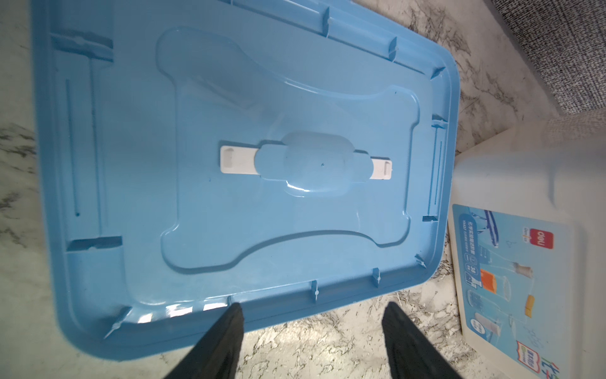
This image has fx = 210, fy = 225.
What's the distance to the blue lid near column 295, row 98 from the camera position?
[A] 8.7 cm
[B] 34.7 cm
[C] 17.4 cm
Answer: [C]
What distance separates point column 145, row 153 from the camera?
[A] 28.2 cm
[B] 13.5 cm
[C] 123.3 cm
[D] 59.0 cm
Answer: [B]
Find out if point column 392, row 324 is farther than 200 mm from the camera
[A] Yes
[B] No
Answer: [B]
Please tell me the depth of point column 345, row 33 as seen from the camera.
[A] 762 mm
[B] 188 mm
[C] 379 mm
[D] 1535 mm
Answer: [B]
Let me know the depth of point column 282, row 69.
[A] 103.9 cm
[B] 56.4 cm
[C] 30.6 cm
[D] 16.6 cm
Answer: [D]
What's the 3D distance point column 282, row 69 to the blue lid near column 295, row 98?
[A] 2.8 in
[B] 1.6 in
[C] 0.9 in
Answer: [C]
